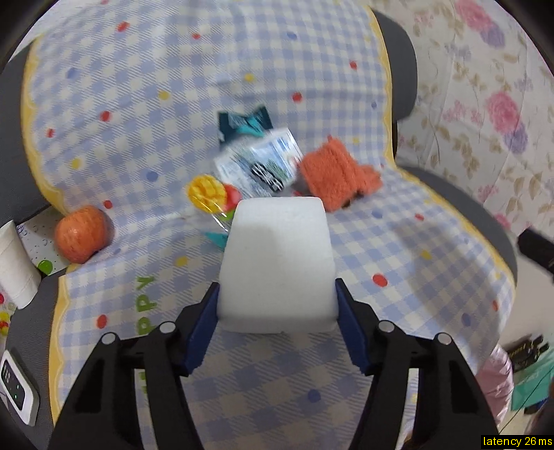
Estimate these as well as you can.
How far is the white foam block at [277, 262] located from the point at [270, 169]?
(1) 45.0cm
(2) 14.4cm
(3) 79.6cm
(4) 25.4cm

(2)

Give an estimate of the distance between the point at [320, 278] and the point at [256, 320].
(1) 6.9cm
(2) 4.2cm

(2)

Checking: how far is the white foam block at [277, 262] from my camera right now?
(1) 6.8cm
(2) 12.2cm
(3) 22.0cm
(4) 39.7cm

(2)

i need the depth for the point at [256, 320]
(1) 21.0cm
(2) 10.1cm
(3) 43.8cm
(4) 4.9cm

(2)

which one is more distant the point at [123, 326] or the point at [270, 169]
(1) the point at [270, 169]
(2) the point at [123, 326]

(1)

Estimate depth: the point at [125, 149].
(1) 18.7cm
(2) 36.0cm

(1)

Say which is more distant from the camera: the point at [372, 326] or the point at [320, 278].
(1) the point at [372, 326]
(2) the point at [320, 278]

(2)

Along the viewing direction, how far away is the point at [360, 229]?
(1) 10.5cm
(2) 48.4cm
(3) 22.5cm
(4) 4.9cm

(3)

